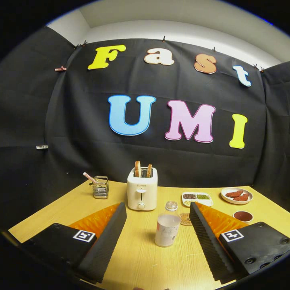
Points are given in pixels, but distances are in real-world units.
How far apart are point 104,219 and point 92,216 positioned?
1.3cm

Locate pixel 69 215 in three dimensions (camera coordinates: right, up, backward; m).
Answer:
(-0.297, -0.292, -0.365)

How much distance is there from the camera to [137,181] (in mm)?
472

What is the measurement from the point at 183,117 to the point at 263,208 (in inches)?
32.15

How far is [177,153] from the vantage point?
85.2 centimetres

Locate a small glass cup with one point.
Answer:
(171, 206)

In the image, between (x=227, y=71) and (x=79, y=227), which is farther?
(x=227, y=71)

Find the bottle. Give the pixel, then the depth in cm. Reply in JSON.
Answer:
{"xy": [166, 229], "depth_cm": 24.7}

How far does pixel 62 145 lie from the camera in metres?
0.851

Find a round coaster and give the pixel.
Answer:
(186, 219)

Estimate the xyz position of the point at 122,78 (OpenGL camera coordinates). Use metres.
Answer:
(-0.178, 0.554, -0.845)

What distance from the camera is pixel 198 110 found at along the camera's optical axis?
84.1 cm

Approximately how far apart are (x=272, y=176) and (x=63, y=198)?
1.542 meters

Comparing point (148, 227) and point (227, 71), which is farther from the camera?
point (227, 71)

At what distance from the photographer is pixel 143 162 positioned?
860mm

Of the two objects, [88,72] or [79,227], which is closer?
[79,227]

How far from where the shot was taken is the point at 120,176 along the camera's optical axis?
0.862 meters

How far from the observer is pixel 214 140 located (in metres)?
0.849

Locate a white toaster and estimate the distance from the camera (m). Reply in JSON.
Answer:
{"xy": [142, 188], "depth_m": 0.463}

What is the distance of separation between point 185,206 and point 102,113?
2.691 feet

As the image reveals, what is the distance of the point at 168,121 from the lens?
0.848 meters
